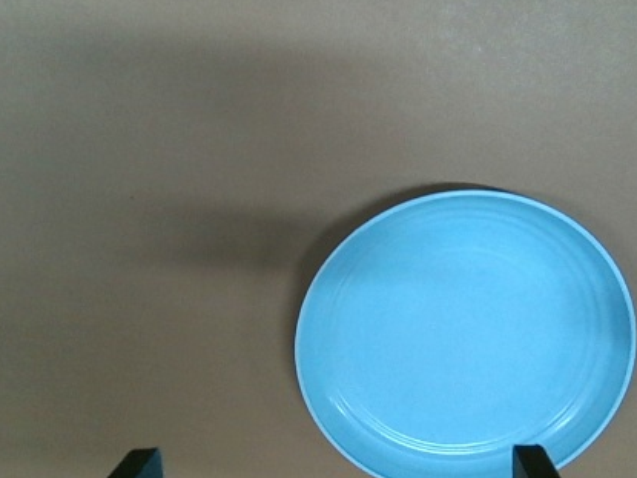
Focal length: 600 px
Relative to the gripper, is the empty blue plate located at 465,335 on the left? No
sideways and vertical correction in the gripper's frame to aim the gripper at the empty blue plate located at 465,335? Right 6.6cm; down 2.2cm
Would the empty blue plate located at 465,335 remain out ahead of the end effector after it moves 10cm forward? Yes
